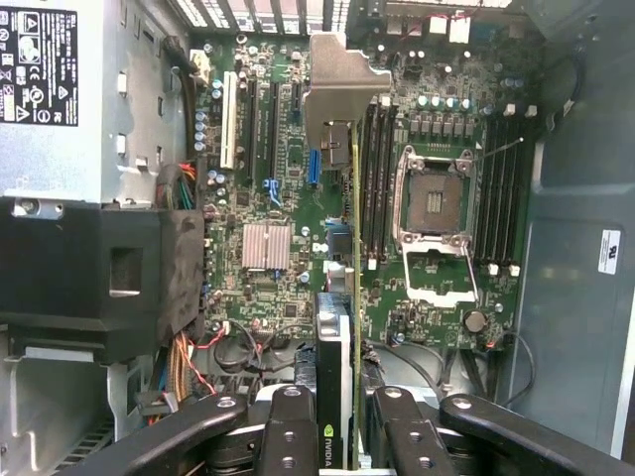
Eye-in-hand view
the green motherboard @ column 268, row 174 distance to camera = 37.0 cm
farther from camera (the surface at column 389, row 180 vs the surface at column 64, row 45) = The surface at column 389, row 180
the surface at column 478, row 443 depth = 9.4 cm
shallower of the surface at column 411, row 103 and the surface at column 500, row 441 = The surface at column 500, row 441
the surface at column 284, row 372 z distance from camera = 36.3 cm
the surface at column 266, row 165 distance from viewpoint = 36.9 cm
